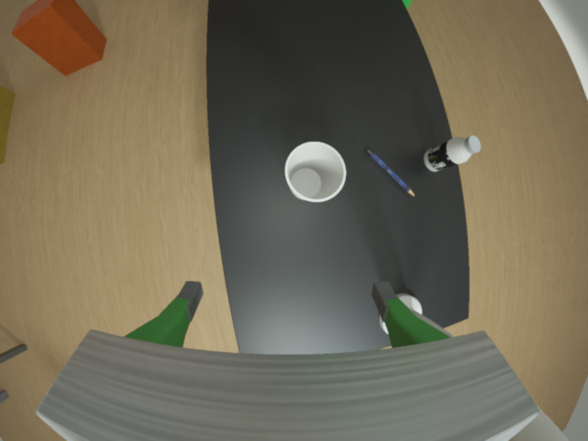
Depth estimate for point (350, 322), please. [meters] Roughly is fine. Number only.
0.47
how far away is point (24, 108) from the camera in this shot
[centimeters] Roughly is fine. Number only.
111
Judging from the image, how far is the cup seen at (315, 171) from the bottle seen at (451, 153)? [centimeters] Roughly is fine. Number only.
25
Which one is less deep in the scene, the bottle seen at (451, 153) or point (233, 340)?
bottle seen at (451, 153)
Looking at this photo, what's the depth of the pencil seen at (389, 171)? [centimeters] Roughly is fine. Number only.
47
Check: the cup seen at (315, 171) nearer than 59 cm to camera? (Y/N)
Y
